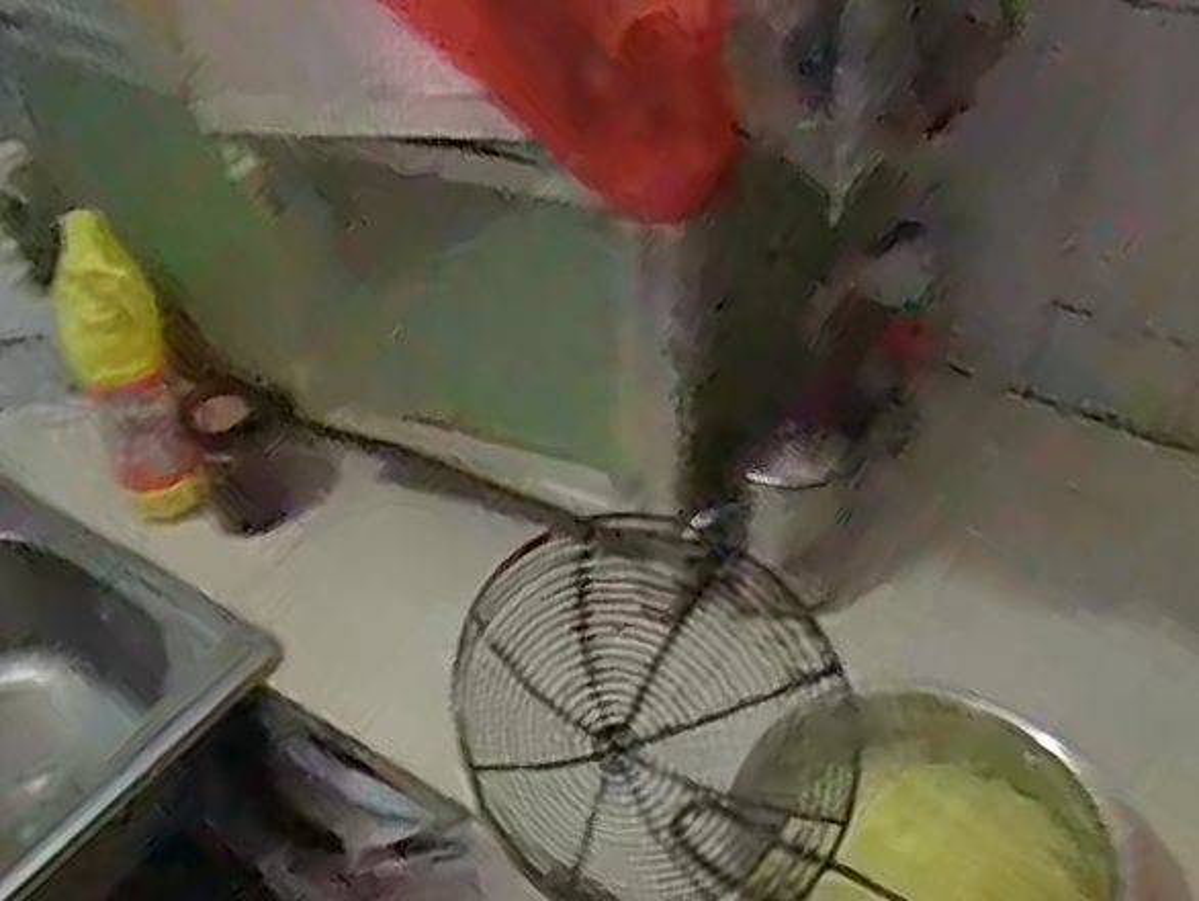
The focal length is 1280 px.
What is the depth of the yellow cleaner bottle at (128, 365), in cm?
98.1
